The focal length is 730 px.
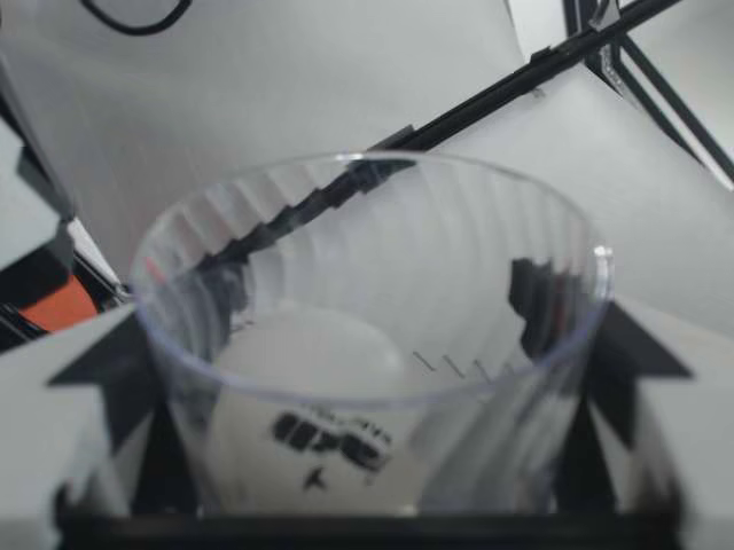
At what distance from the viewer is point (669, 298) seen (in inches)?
31.74

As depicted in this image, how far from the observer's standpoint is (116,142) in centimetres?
86.2

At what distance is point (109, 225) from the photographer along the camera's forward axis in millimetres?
903

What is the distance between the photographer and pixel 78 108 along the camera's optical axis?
84.5 centimetres

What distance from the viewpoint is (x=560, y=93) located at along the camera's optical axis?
828 mm

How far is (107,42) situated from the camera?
813 mm

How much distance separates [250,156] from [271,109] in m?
0.062

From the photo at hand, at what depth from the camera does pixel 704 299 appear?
80.1cm

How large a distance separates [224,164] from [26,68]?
244mm

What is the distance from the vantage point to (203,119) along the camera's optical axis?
853 millimetres

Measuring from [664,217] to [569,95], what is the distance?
0.566 ft

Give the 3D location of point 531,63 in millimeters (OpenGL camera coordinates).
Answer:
(193, 256, -841)

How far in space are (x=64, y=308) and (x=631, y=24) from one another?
0.678m

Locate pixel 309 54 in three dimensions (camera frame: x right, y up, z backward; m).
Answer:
(-0.062, 0.263, -0.829)

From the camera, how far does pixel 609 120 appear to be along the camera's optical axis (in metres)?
0.817

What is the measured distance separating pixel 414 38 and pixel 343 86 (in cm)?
9.7

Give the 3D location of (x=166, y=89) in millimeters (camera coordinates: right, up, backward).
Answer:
(-225, 225, -836)

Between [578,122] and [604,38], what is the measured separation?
3.97 inches
